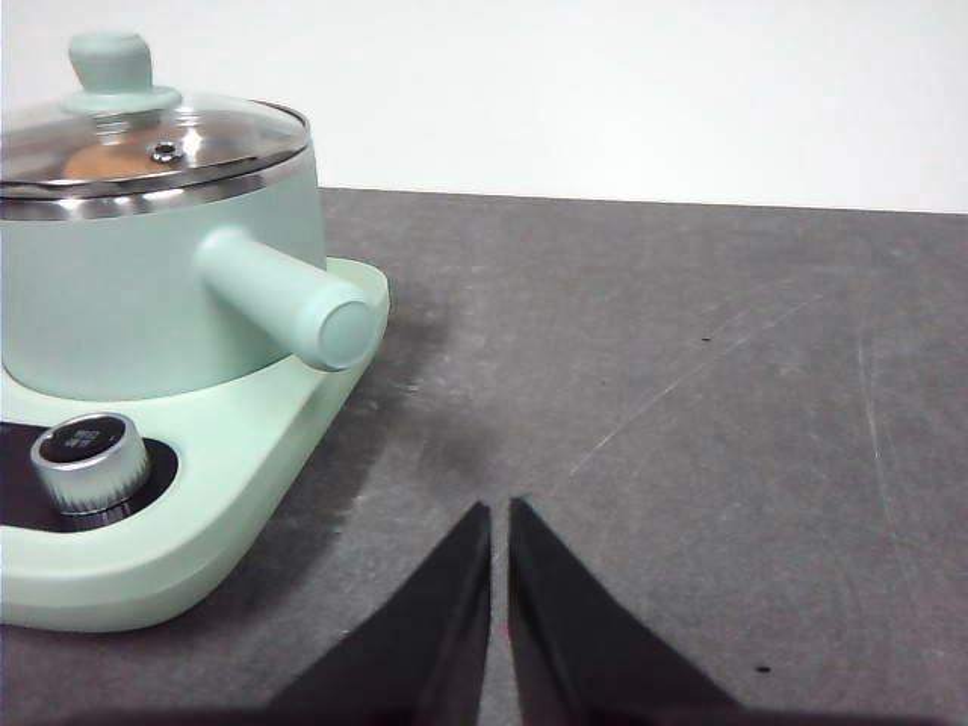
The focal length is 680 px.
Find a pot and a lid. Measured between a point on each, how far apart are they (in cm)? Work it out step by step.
Pot: pixel (167, 273), depth: about 26.6 cm
Lid: pixel (126, 135), depth: about 27.0 cm
Offset across the image: about 5.8 cm
Depth offset = 27.0 - 26.6 = 0.4 cm
Distance = sqrt(offset across the image^2 + depth offset^2) = sqrt(5.8^2 + 0.4^2) = 5.8 cm
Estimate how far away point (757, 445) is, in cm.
35.3
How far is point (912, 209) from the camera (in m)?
0.658
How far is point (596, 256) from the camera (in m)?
0.578
